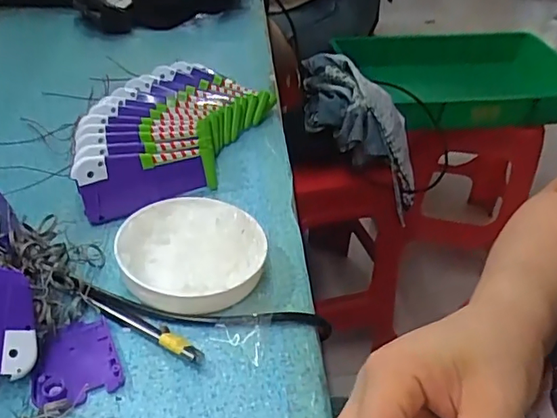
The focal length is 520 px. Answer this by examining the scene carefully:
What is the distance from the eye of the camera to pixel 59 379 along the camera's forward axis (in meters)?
0.299

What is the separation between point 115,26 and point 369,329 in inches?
35.15

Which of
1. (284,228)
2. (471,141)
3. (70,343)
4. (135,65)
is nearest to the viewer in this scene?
(70,343)

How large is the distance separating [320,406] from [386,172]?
718 mm

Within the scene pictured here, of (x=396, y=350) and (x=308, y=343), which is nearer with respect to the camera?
(x=396, y=350)

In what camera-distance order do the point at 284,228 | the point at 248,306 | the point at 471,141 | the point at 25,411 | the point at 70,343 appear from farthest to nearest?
the point at 471,141 → the point at 284,228 → the point at 248,306 → the point at 70,343 → the point at 25,411

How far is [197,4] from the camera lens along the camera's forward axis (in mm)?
796

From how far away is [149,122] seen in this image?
18.49 inches

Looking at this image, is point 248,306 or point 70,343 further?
point 248,306

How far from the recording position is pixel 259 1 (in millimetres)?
858

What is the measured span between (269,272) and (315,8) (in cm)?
109.4

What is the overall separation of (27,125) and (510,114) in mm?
1006

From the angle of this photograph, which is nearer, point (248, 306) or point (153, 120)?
point (248, 306)

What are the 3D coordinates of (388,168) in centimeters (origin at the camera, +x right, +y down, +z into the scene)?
(20.0, -7.4, 98.4)

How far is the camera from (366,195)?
3.169ft

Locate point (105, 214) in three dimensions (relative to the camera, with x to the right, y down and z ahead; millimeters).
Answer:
(-139, 4, 414)

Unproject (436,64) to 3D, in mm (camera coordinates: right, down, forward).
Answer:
(394, -360, 1372)

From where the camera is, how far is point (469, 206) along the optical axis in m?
1.691

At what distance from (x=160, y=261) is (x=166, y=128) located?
0.490 feet

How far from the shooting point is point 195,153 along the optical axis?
0.454 metres

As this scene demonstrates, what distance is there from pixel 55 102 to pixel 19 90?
0.051 meters

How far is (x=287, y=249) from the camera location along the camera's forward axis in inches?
16.20

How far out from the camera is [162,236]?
1.296 ft
